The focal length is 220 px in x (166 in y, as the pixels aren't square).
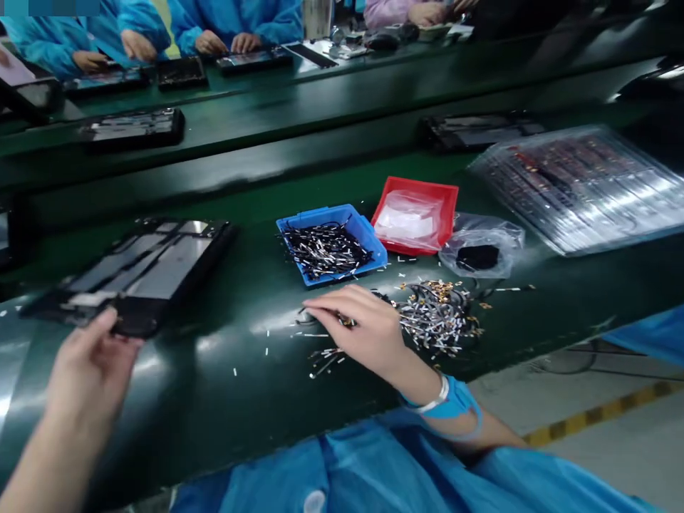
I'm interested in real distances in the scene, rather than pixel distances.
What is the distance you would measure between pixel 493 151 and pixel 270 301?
0.50m

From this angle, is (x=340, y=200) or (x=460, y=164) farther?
(x=460, y=164)

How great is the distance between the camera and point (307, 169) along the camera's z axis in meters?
0.48

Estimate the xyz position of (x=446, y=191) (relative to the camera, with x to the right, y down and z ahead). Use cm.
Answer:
(15.4, -13.2, 38.0)

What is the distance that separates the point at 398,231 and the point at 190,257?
32.5cm

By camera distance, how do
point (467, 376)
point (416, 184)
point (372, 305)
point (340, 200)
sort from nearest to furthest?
point (372, 305) < point (467, 376) < point (416, 184) < point (340, 200)

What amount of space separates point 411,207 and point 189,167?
49.9cm

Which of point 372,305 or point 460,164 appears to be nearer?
point 372,305

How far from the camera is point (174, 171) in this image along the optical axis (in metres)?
0.44

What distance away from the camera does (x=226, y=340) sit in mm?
280

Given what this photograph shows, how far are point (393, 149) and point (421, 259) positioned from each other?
345 millimetres

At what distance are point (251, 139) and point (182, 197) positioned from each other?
27.3 centimetres

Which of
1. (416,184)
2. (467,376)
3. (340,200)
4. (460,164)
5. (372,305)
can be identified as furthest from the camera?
(460,164)

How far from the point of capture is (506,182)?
1.477 ft

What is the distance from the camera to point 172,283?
0.23 metres

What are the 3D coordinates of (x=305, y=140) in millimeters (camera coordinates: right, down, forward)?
(-93, -384, 540)

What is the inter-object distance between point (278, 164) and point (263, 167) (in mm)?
34

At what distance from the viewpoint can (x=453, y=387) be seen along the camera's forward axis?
0.25 metres

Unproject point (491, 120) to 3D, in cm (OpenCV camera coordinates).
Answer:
(32.1, -40.0, 56.7)

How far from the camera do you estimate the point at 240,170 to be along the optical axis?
1.520 ft

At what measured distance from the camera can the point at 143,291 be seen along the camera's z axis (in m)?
0.21

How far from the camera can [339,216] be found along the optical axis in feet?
1.22

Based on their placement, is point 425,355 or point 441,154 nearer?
point 425,355
